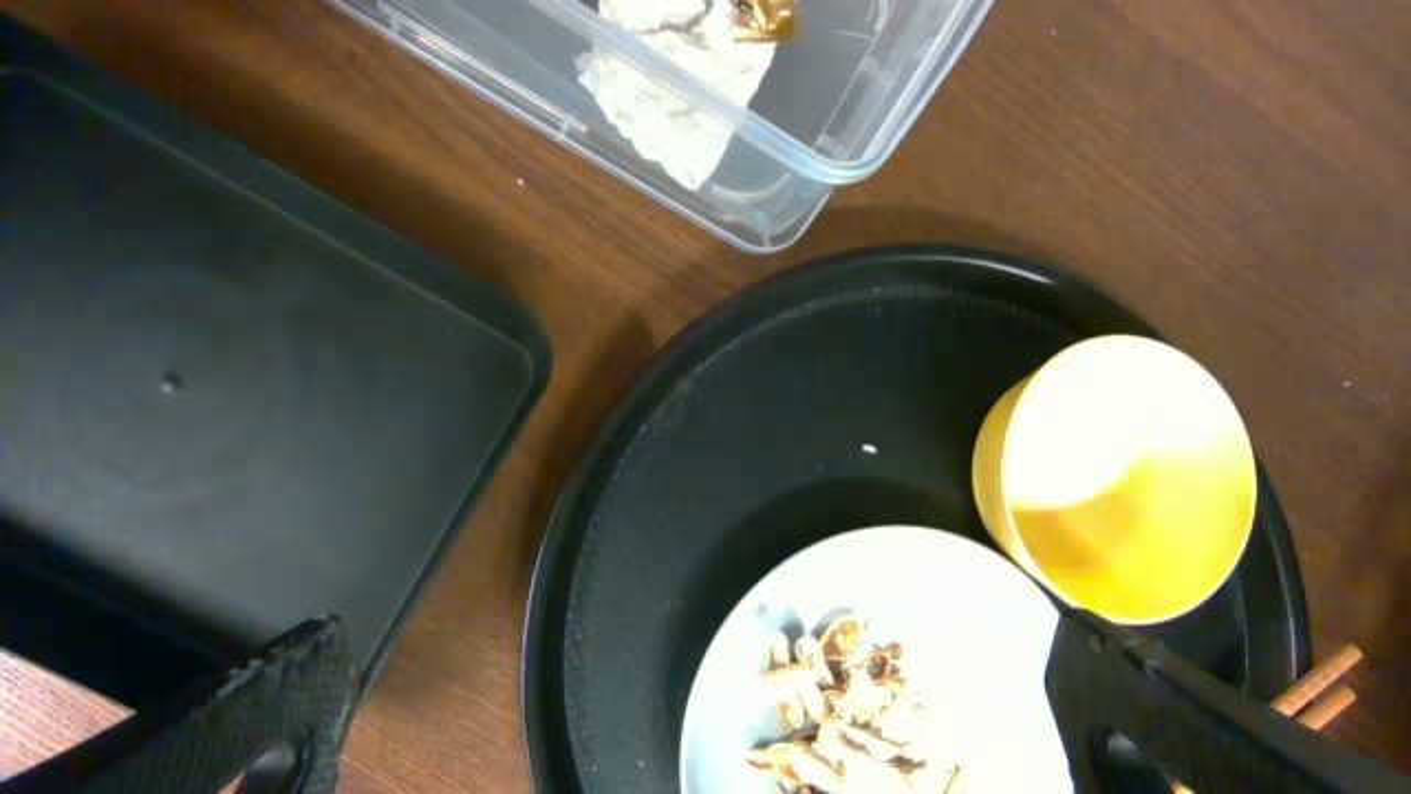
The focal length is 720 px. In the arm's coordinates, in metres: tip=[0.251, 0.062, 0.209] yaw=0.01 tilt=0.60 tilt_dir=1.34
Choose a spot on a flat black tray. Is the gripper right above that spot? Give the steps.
Flat black tray: pixel (201, 444)
Going straight down, the gripper lands at: (622, 539)
Offset right in the image ≈ -0.171 m
Offset up in the image ≈ 0.037 m
Image right, in the arm's axes = (cos(yaw), sin(yaw)) = (cos(0.01), sin(0.01)) = (1.000, 0.010)
Image up, in the arm's axes = (-sin(yaw), cos(yaw)) = (-0.010, 1.000)
Move = offset right × image right + offset up × image up = -0.171 × (1.000, 0.010) + 0.037 × (-0.010, 1.000) = (-0.171, 0.035) m
New position = tip + move = (0.251, 0.062) + (-0.171, 0.035) = (0.080, 0.097) m
Length of the move = √((-0.171)² + 0.035²) = 0.175 m
Lined up (within 0.02 m)? 0.175 ≥ 0.02, so no
